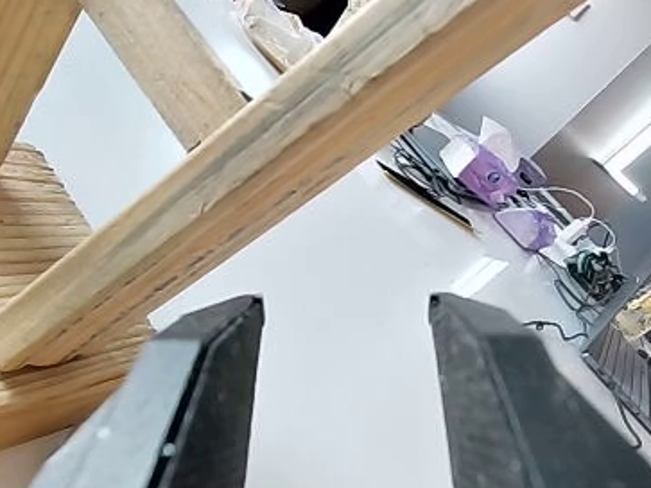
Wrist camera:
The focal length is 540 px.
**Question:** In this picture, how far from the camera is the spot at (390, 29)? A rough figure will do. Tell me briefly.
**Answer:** That's 0.12 metres.

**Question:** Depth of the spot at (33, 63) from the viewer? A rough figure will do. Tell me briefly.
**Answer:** 0.22 metres from the camera.

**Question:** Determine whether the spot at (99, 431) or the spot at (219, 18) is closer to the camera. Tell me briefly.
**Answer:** Should be the spot at (99, 431).

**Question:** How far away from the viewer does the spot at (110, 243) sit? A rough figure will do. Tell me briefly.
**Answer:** It's 0.16 metres away.

